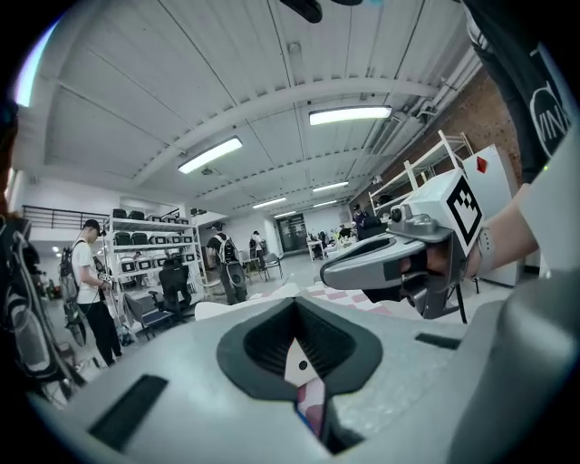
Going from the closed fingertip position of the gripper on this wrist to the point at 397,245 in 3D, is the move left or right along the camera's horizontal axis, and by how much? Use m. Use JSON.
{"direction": "right", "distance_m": 0.121}

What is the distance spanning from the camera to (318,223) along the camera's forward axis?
199.87 inches

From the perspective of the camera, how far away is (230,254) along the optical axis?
2.379 m

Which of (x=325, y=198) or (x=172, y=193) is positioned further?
(x=325, y=198)

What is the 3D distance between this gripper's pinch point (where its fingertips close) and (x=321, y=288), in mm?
655

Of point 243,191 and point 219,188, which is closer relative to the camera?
point 219,188

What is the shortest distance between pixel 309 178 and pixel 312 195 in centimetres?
70.9

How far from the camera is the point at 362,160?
11.598 ft

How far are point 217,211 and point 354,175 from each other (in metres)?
5.132

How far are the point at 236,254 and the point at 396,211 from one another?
2612 millimetres

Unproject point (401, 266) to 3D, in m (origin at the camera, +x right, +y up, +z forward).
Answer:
(0.120, -0.039, 0.123)

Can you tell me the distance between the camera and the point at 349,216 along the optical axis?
4969 mm

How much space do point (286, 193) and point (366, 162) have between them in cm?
287.3

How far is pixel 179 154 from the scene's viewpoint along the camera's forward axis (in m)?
1.867

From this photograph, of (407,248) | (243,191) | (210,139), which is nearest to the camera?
(407,248)

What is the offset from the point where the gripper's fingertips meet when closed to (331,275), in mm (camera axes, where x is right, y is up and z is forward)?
(38, 2, 41)

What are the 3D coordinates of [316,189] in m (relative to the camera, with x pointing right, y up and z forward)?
(0.856, 1.376, 4.435)

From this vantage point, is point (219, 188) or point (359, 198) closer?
point (219, 188)

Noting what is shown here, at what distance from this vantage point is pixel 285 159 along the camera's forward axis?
10.020 feet

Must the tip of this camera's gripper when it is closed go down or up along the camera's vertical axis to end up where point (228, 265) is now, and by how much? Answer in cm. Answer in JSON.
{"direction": "down", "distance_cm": 56.2}

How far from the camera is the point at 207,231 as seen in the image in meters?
4.762

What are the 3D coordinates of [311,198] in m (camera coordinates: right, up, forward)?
(0.734, 1.167, 4.883)

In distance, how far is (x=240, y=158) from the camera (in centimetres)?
258.8

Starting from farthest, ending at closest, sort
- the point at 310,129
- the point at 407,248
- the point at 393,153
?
the point at 393,153 → the point at 310,129 → the point at 407,248

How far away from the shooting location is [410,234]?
142mm

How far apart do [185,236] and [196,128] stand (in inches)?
93.83

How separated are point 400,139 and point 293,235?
14.226 feet
